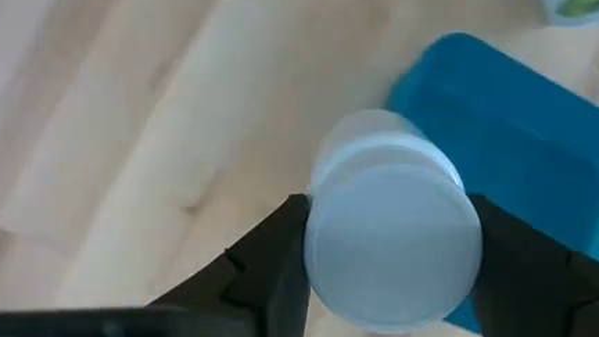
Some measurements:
Operator: Which of the two, the pill bottle near [394, 233] or the surface at [31, 133], is further from the camera?
Robot: the surface at [31, 133]
Operator: What depth does the camera see the surface at [485, 2] at?
Robot: 26 centimetres
Operator: In this picture, how far from the camera is the surface at [366, 54]?
Robot: 26 centimetres
Operator: Which one's nearer, the surface at [469, 218] or the surface at [144, 135]?
Robot: the surface at [469, 218]
Operator: Find out if the surface at [479, 106] is farther than 64 centimetres from the camera
Robot: no
Operator: In this picture, how far from the camera is the surface at [235, 2]?
Robot: 25 centimetres
